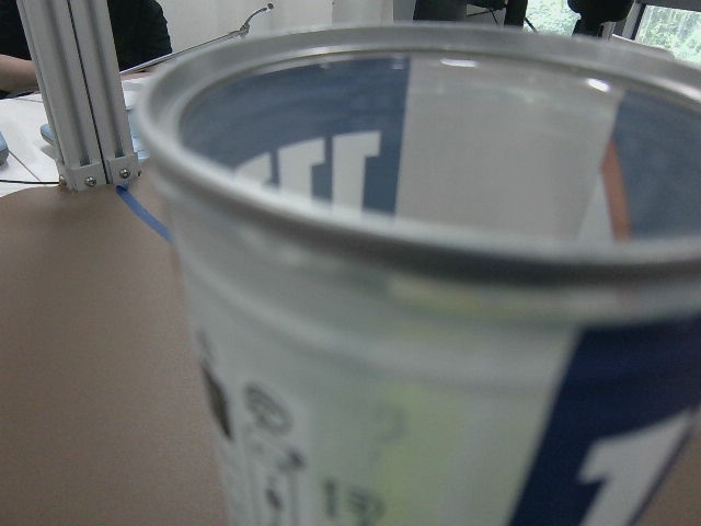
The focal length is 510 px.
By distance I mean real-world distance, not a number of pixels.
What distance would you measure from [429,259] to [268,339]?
0.03 meters

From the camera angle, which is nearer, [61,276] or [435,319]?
[435,319]

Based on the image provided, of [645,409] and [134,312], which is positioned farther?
[134,312]

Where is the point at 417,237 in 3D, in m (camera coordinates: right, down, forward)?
(0.009, -0.004, 0.069)

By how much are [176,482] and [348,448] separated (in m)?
0.20

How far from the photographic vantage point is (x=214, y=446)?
0.27 metres

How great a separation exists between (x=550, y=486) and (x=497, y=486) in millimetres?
11

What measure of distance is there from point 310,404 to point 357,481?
1.7 cm

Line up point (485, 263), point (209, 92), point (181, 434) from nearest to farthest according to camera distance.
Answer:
point (485, 263) → point (209, 92) → point (181, 434)

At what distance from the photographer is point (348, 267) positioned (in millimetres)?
73

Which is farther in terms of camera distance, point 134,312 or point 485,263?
point 134,312

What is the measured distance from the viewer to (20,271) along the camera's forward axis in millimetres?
379

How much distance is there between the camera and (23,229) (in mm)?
425

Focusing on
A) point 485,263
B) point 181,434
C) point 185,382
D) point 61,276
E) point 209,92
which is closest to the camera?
point 485,263

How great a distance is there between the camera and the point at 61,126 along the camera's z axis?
444 millimetres

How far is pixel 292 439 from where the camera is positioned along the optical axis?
9.1 cm

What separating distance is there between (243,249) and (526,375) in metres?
0.05

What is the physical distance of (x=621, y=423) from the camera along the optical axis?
86mm

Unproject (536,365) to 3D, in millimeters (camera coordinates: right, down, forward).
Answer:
(28, 15, 76)

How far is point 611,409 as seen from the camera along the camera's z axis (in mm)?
82

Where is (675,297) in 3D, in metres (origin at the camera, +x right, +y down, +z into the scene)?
(0.048, 0.005, 0.075)

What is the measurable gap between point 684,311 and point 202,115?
104 mm

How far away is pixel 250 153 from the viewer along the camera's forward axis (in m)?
0.14
